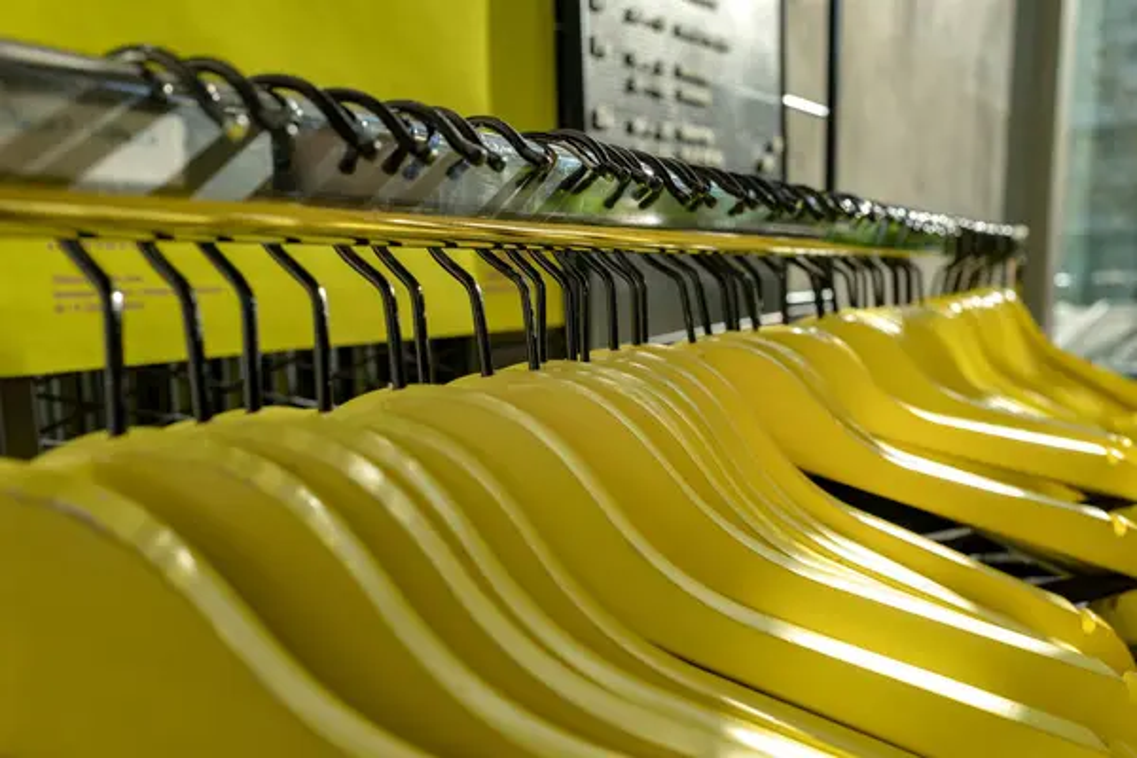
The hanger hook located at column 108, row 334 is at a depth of 41.4 centimetres.
